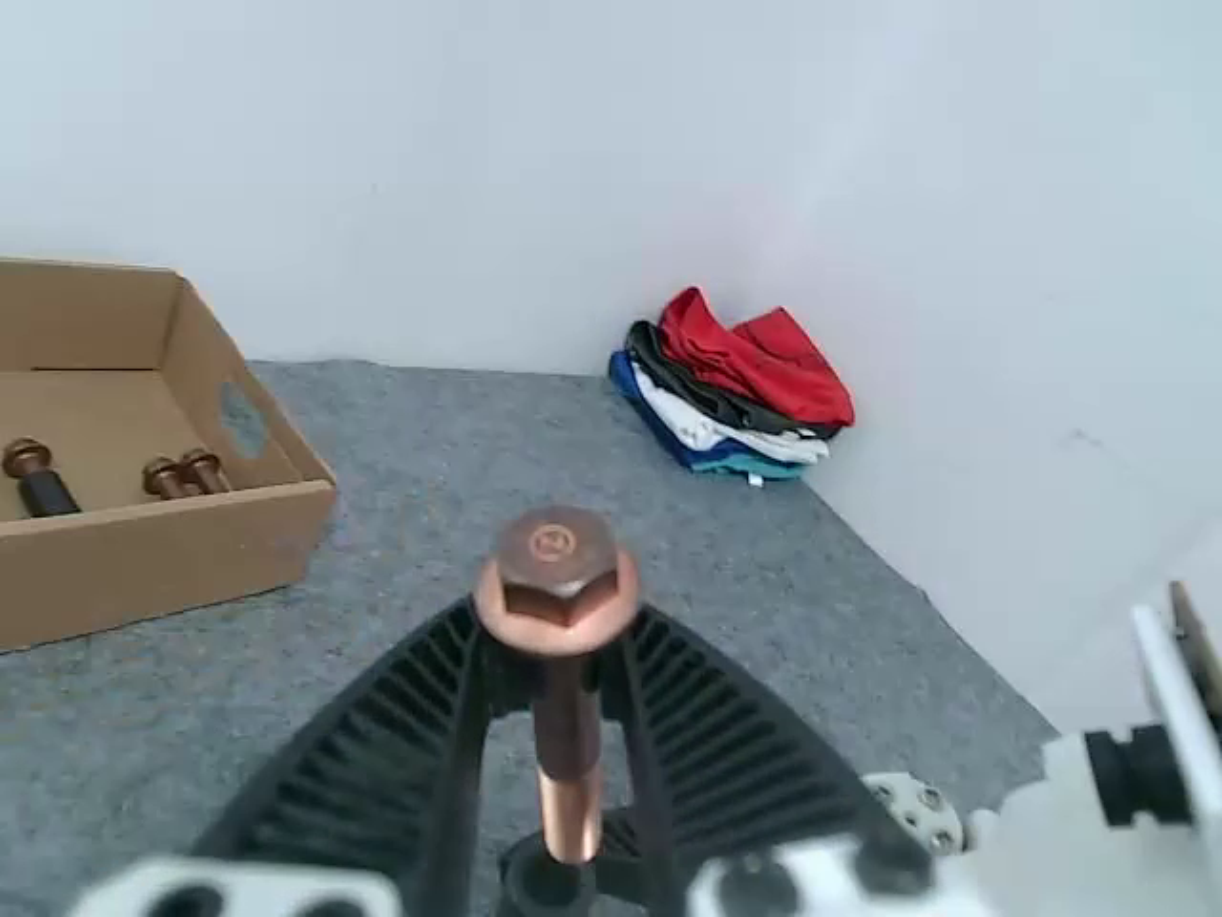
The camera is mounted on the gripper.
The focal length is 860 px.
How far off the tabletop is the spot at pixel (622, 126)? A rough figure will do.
About 21 cm

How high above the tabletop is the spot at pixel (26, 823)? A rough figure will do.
About 0 cm

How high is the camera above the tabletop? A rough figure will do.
About 32 cm

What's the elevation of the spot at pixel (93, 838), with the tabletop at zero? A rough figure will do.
About 0 cm

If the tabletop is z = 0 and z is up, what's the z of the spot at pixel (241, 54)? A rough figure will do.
About 18 cm

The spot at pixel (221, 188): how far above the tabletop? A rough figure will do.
About 11 cm

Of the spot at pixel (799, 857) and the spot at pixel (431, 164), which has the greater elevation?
The spot at pixel (799, 857)

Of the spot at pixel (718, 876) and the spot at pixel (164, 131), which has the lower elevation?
The spot at pixel (164, 131)

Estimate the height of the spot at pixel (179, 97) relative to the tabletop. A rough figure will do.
About 15 cm

